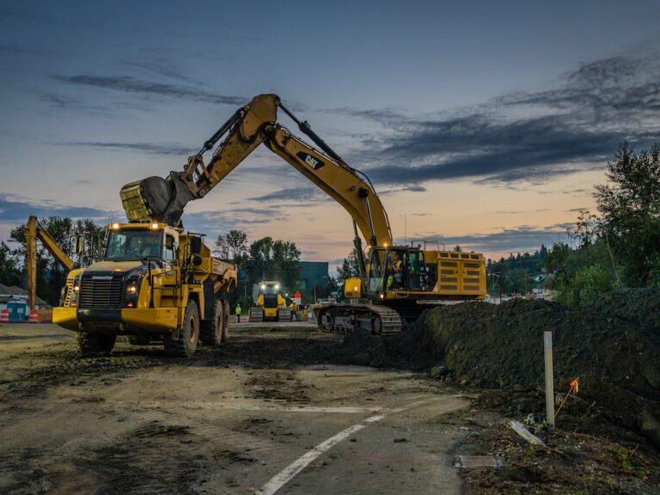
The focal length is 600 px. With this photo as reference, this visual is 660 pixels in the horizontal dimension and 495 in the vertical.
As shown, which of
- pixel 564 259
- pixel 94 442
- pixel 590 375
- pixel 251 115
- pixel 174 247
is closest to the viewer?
pixel 94 442

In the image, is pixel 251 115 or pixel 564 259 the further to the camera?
pixel 564 259

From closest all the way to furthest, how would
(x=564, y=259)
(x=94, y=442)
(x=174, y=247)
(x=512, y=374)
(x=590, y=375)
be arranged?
(x=94, y=442) → (x=590, y=375) → (x=512, y=374) → (x=174, y=247) → (x=564, y=259)

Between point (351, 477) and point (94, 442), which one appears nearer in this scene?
point (351, 477)

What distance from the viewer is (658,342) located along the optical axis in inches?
471

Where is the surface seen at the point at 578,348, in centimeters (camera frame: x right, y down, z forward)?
(499, 202, 1215)

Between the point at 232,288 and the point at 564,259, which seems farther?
the point at 564,259

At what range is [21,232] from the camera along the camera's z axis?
71354mm

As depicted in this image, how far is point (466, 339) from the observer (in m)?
14.5

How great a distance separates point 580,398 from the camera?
8.68 m

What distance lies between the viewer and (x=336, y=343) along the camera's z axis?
20.0m

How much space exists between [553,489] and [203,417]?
4970 millimetres

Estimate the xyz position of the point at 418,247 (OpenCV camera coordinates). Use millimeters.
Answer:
(3194, -16, 21722)

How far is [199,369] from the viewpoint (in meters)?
13.7

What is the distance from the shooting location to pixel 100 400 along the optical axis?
9784mm

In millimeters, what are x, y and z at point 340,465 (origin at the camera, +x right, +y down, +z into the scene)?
(113, 2287, 6345)

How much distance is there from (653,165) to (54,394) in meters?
40.1

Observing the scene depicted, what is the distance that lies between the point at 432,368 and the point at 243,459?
26.8 feet

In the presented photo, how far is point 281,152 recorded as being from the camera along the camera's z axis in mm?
21037

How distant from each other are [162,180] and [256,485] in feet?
42.9

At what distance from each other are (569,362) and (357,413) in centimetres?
516

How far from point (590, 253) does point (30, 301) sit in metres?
44.8

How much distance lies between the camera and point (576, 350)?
12.1 meters
